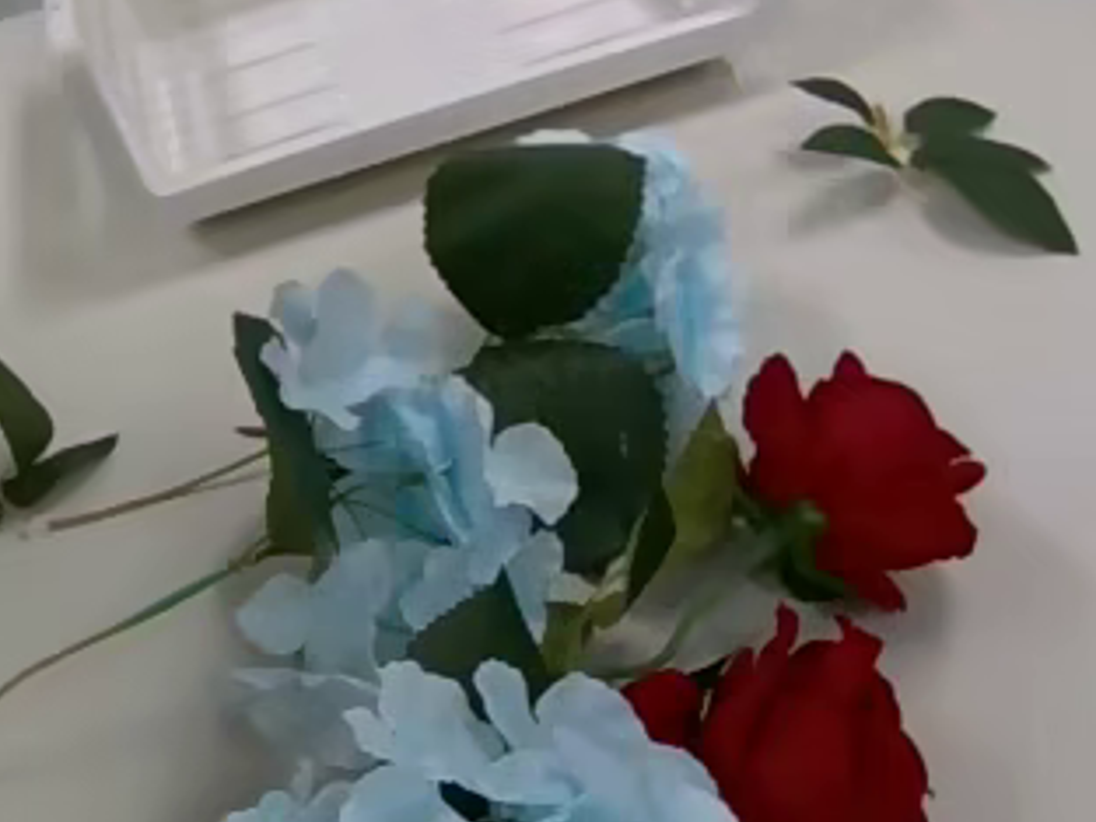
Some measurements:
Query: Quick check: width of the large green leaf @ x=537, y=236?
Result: 7.3 centimeters
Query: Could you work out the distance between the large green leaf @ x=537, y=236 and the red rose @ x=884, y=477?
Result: 14.5 centimeters
